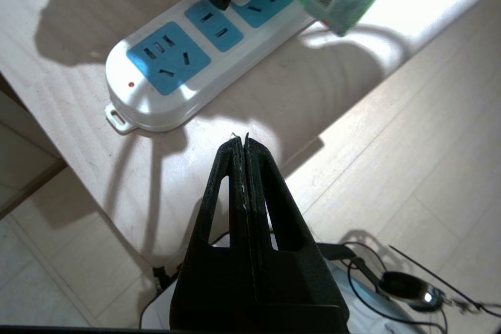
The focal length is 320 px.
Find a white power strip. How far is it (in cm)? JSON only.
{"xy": [142, 108], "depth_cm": 17.3}
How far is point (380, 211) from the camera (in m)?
0.937
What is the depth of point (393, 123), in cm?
99.4
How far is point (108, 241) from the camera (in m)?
0.875
